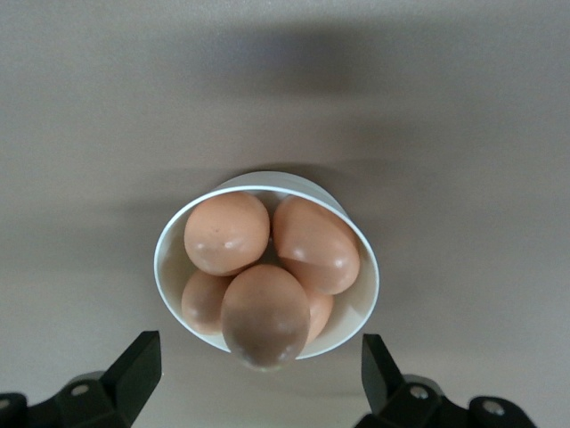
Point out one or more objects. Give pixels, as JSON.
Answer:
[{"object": "bowl", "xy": [266, 259]}]

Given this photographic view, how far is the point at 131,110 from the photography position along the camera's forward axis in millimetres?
185

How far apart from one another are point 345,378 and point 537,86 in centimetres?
24.6

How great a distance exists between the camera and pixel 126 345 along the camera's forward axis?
0.285 m

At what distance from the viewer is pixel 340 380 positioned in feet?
0.957

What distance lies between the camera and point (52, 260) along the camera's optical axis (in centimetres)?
24.3

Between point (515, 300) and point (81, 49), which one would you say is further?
point (515, 300)

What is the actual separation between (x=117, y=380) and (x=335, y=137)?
0.480ft

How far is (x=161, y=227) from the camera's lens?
223 mm

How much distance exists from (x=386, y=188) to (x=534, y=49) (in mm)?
94

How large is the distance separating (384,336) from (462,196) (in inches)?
4.86

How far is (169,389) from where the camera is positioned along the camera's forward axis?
0.314m

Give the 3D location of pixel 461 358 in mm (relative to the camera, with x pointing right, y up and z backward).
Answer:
(137, -113, -268)

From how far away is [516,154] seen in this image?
0.185 meters

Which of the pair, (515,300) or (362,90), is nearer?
(362,90)

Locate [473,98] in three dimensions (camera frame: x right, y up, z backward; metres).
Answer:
(0.094, 0.059, -0.172)

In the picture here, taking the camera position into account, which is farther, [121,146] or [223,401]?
[223,401]

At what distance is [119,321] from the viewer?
0.271 meters
